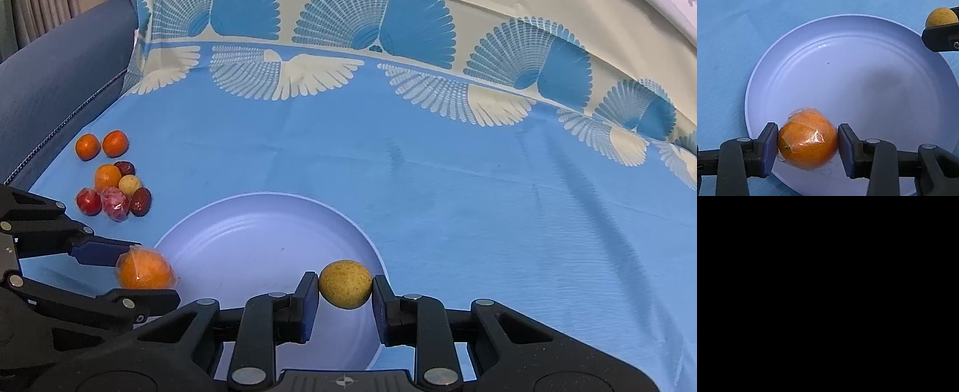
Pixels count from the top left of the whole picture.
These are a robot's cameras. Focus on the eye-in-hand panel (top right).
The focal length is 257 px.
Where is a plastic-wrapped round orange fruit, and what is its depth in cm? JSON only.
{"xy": [808, 143], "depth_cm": 13.7}
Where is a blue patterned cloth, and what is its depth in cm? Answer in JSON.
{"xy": [713, 26], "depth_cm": 32.7}
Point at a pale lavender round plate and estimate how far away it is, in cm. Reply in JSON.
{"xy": [851, 61], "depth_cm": 27.4}
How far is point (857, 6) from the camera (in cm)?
32.9
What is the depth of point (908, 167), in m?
0.091
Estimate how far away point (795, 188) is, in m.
0.177
